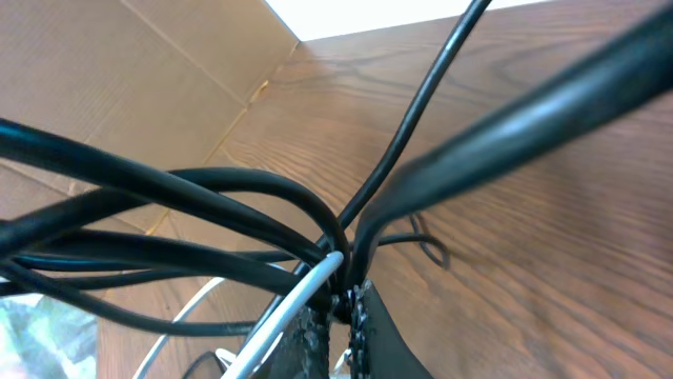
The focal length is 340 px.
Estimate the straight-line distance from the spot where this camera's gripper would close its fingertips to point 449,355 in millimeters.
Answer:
199

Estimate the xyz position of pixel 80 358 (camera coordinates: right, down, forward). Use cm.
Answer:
(-59.7, 40.4, 79.8)

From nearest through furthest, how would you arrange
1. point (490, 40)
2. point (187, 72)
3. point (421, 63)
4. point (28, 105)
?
point (490, 40) → point (421, 63) → point (28, 105) → point (187, 72)

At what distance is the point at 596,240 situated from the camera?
9.06 inches

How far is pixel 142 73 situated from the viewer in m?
0.709

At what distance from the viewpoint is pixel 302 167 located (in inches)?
20.76

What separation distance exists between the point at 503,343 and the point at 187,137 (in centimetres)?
75.4

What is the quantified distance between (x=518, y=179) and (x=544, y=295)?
0.330ft

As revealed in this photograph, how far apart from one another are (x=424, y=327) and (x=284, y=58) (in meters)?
0.762

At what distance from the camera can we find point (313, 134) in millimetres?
562

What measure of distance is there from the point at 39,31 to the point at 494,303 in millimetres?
828

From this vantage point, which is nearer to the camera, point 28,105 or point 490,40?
point 490,40

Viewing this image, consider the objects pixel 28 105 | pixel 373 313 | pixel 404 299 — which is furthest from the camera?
pixel 28 105

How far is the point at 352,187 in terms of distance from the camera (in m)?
0.425

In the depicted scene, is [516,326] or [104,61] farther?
[104,61]

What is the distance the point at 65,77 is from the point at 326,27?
52.4cm

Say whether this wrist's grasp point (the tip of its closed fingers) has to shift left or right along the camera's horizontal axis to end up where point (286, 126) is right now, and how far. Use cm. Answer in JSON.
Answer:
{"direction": "left", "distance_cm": 8.8}

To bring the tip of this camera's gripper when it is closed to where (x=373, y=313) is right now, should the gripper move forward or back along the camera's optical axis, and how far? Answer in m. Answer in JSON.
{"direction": "back", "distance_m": 0.021}

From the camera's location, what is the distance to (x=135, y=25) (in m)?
0.681

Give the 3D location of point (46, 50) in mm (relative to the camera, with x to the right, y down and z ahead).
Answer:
(-527, -253, 622)

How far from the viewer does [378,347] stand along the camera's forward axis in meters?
0.063

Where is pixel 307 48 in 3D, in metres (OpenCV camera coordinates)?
(-0.061, -0.329, 0.810)

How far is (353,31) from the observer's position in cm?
69.0

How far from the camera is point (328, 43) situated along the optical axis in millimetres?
738

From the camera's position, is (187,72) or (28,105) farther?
(187,72)

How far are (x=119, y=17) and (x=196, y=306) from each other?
578mm

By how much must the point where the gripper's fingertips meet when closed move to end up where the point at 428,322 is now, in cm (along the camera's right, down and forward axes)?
(7.7, 7.4, 17.8)
